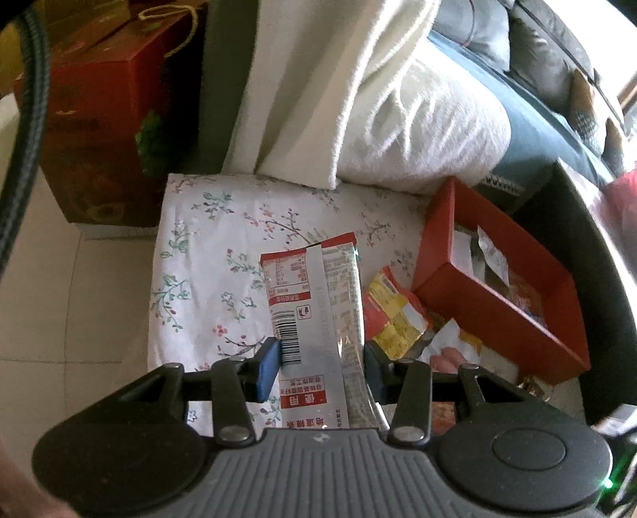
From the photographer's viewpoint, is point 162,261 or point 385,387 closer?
point 385,387

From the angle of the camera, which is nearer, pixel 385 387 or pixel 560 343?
pixel 385 387

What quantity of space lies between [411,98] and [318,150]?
0.112 m

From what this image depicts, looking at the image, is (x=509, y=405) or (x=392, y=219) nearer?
(x=509, y=405)

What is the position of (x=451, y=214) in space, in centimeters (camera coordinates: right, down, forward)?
(14.0, -6.6, 29.0)

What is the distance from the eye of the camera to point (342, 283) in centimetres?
15.0

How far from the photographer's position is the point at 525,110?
1.309 feet

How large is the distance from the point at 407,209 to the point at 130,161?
1.139 feet

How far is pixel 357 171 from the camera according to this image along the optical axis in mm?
311

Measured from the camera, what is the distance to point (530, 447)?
0.046 m

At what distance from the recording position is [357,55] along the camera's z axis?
17.7 centimetres

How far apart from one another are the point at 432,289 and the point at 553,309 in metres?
0.285

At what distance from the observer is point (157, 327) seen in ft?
0.658

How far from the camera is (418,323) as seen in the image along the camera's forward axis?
0.259m

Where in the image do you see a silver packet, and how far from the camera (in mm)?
(315, 311), 147 mm

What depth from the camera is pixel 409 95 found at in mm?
248

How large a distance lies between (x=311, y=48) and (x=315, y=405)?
0.797ft

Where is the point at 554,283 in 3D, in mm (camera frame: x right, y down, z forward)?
(387, 11, 379)
